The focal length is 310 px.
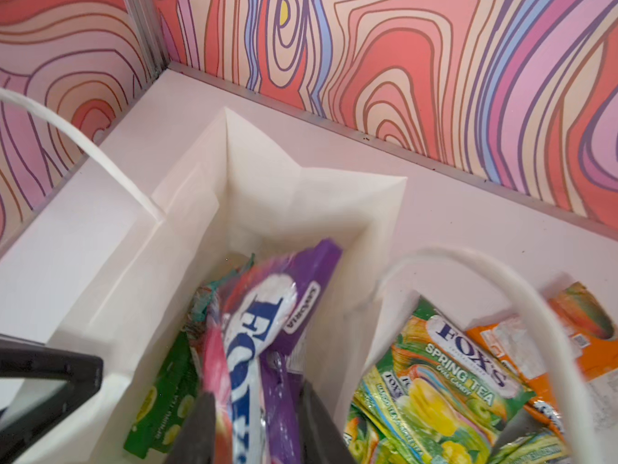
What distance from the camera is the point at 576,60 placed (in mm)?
401

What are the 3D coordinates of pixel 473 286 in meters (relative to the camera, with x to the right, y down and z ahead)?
(0.208, 0.067, 0.452)

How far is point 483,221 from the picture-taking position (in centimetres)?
49.7

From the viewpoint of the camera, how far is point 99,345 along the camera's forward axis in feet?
0.44

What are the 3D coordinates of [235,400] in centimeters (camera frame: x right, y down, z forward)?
(-2.5, 5.1, 9.8)

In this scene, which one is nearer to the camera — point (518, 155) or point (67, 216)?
point (67, 216)

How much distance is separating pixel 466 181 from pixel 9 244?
0.70 metres

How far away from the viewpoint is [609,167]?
0.48 metres

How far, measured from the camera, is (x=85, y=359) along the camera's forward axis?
12.2 centimetres

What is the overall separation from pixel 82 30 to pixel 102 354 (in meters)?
0.53

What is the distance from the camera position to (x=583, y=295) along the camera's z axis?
1.434ft

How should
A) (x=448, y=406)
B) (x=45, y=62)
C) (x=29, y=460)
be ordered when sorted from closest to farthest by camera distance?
(x=29, y=460) → (x=448, y=406) → (x=45, y=62)

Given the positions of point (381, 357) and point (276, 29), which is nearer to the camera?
point (381, 357)

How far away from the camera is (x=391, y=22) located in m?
0.43

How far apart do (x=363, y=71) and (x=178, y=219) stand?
1.377 ft

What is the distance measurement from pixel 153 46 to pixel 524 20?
0.57 meters

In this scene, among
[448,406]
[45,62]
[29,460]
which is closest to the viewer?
[29,460]

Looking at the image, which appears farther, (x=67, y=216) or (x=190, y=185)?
(x=67, y=216)

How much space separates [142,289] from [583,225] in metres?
0.60

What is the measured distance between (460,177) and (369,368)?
32.4 cm

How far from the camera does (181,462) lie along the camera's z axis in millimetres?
62

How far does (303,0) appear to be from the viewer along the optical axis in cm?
43.7

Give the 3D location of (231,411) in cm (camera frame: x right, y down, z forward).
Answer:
(-2.5, 5.4, 9.6)
